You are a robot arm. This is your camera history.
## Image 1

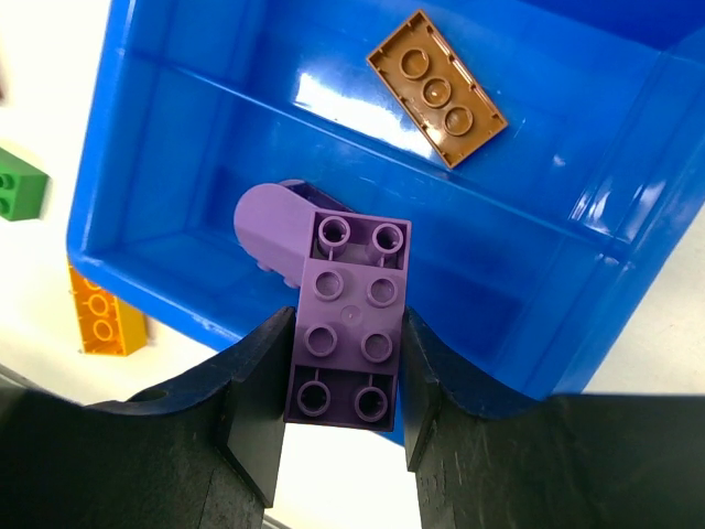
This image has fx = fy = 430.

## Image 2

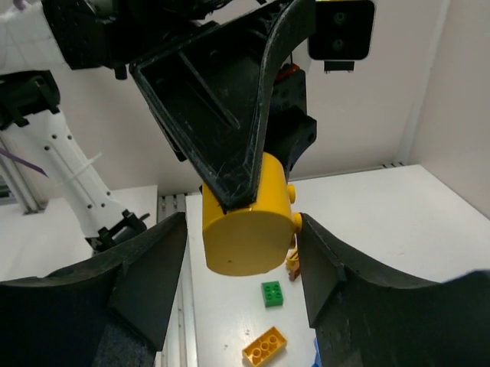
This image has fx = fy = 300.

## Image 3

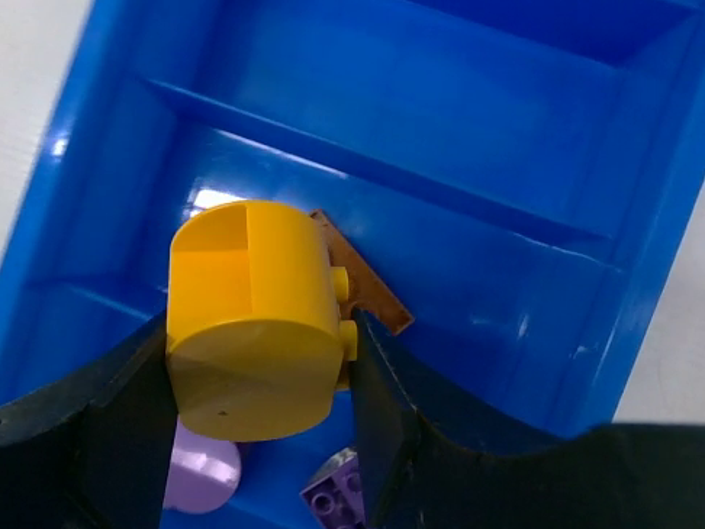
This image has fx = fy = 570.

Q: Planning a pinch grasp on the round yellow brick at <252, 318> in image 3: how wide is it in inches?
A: Somewhere near 1.5 inches.
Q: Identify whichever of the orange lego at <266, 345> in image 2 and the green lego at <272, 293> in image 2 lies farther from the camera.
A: Farther: the green lego
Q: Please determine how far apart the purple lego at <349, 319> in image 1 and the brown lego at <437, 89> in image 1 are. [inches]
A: About 4.8 inches.
